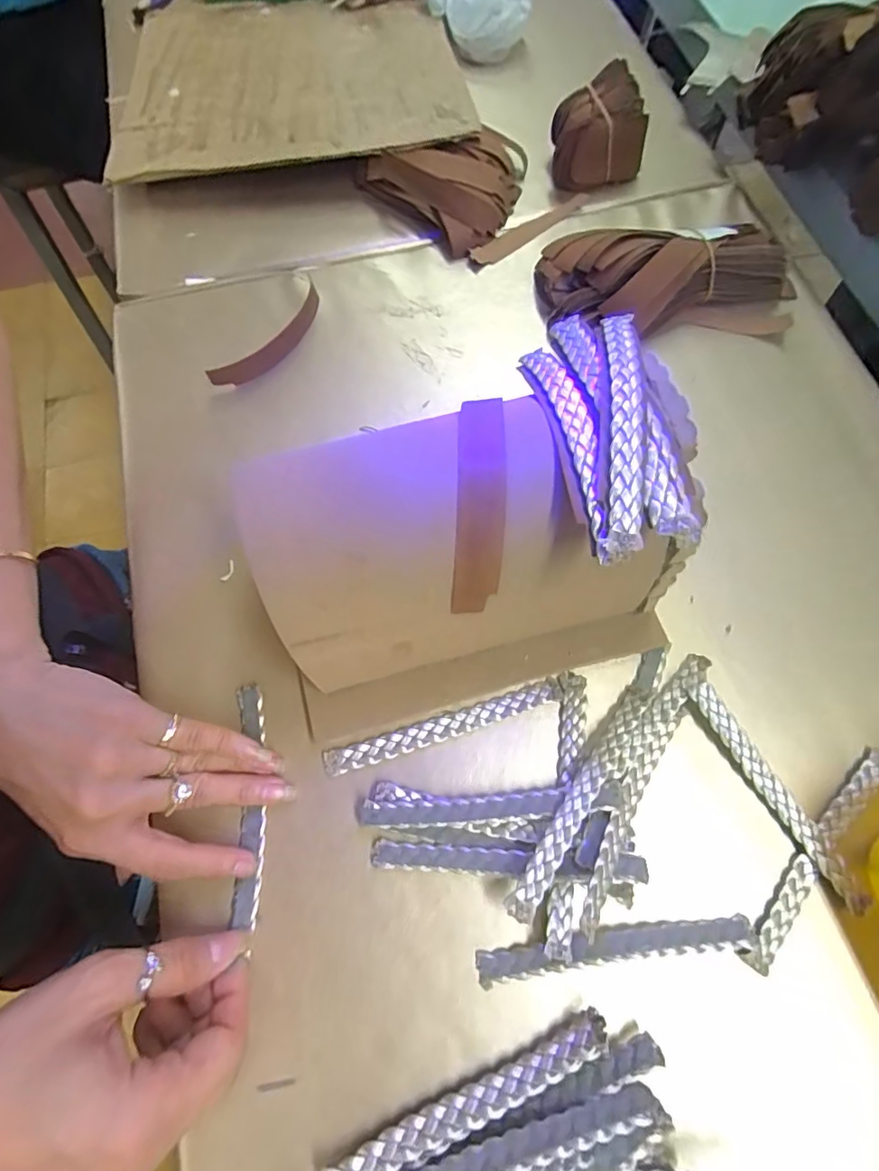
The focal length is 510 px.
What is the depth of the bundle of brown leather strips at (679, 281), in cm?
36.5
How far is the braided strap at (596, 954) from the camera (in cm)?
24.6
